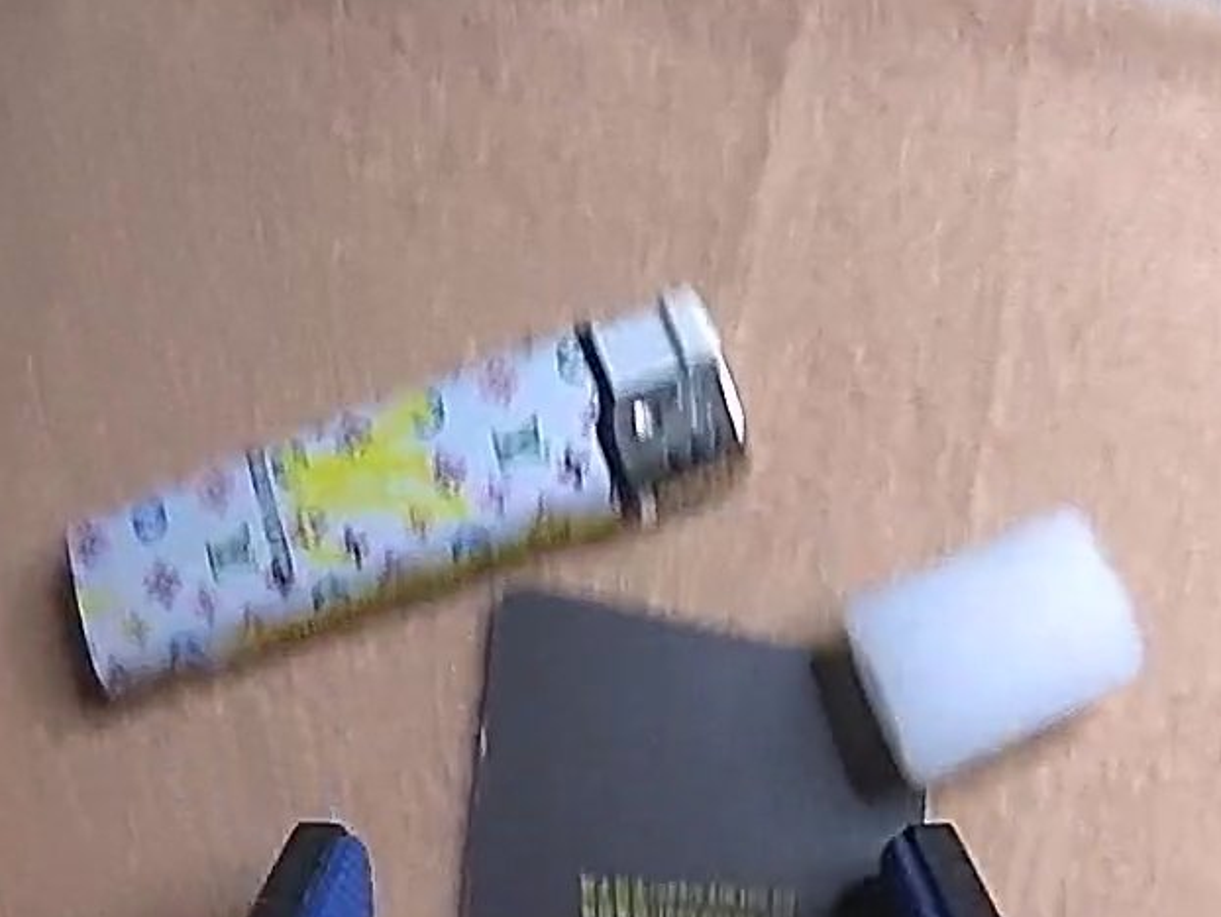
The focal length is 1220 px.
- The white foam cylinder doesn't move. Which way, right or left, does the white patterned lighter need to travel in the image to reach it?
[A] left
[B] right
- B
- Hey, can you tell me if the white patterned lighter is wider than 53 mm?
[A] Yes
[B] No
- B
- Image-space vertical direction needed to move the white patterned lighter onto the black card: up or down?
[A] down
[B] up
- A
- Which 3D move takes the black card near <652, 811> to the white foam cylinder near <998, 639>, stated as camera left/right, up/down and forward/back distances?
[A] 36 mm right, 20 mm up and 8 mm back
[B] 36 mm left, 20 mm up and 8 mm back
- A
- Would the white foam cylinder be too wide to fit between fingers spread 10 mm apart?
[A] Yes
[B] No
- A
